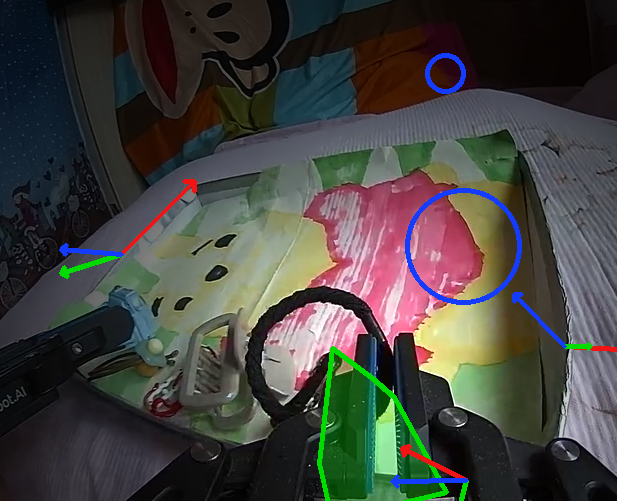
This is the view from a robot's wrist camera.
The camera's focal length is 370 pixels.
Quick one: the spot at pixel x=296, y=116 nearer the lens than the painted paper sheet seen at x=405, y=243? no
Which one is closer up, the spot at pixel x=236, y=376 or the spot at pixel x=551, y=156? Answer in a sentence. Weighing the spot at pixel x=236, y=376 against the spot at pixel x=551, y=156 for camera distance, the nearer is the spot at pixel x=236, y=376.
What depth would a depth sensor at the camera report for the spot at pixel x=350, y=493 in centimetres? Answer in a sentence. Measured from the camera, the spot at pixel x=350, y=493 is 6.4 cm away.
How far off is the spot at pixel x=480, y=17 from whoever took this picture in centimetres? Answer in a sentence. The distance from the camera to the spot at pixel x=480, y=17 is 112.8 cm.
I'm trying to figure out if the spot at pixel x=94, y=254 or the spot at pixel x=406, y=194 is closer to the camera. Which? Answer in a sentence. Between the spot at pixel x=406, y=194 and the spot at pixel x=94, y=254, the nearer to the camera turns out to be the spot at pixel x=406, y=194.
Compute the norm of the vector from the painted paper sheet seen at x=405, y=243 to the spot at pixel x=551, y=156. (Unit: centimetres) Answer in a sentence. Between the painted paper sheet seen at x=405, y=243 and the spot at pixel x=551, y=156, the distance is 16.0 cm.
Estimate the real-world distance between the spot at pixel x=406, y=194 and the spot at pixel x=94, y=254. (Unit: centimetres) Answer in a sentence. The straight-line distance between the spot at pixel x=406, y=194 and the spot at pixel x=94, y=254 is 34.4 cm.
